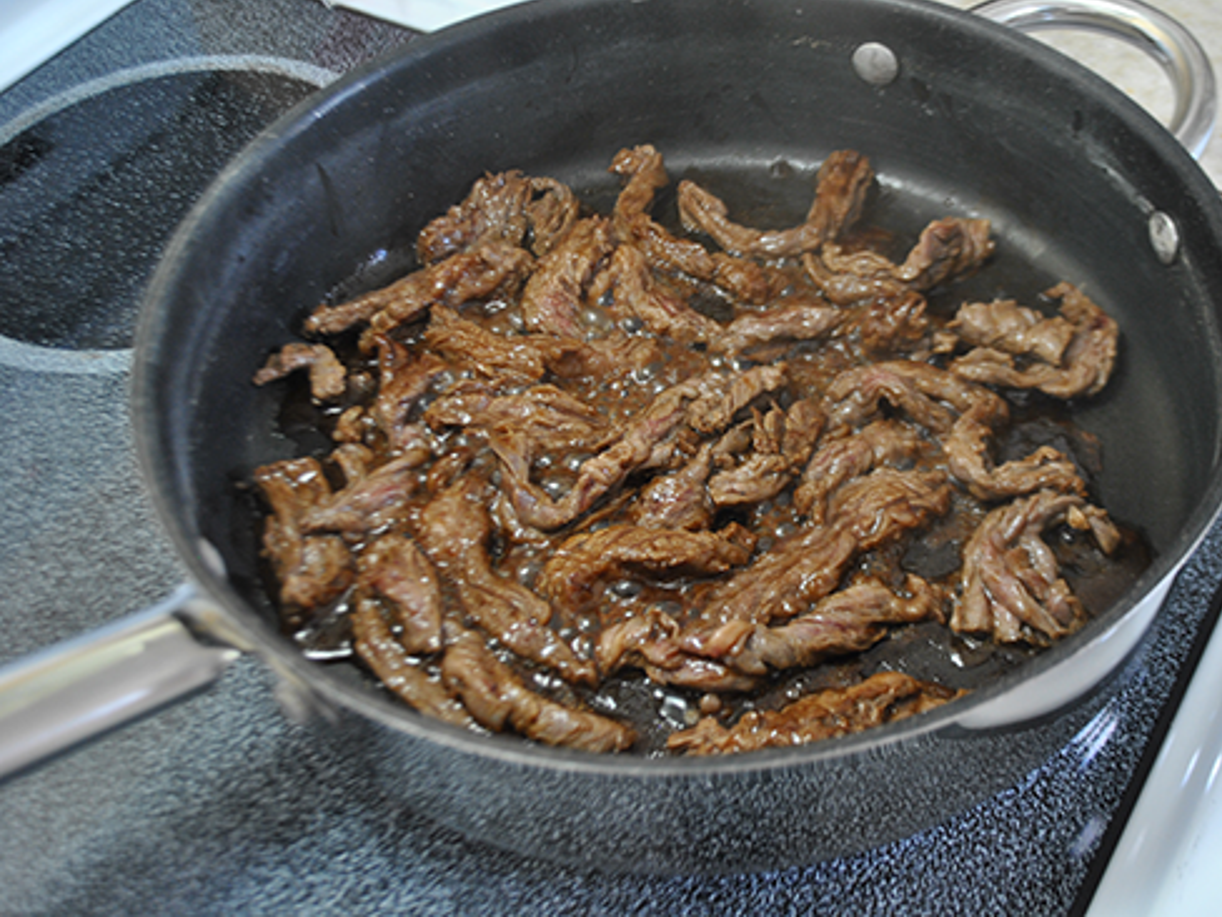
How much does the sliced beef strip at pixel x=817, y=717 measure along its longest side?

Around 2.7 in

